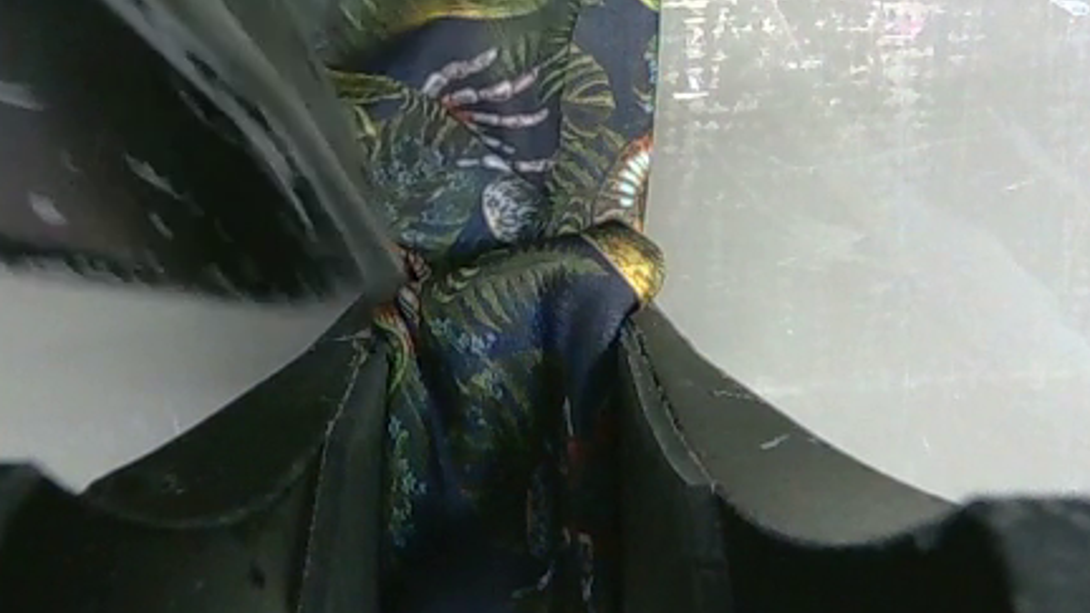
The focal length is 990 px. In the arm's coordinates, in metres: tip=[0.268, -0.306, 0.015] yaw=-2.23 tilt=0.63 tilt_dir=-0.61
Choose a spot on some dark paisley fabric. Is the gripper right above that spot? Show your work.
Dark paisley fabric: pixel (493, 551)
Going straight down, the gripper lands at: (506, 299)
Offset right in the picture: about 0.000 m
Offset up in the picture: about -0.021 m
Picture right, in the arm's axes = (cos(yaw), sin(yaw)) = (cos(-2.23), sin(-2.23)) = (-0.612, -0.790)
Picture up, in the arm's axes = (-sin(yaw), cos(yaw)) = (0.790, -0.612)
Move = offset right * picture right + offset up * picture up = 0.000 * (-0.612, -0.790) + (-0.021) * (0.790, -0.612) = (-0.017, 0.013) m
New position = tip + move = (0.268, -0.306) + (-0.017, 0.013) = (0.251, -0.293) m
Distance to move = sqrt((-0.017)^2 + 0.013^2) = 0.021 m
Lined up (within 0.02 m)? 0.021 >= 0.02, so no
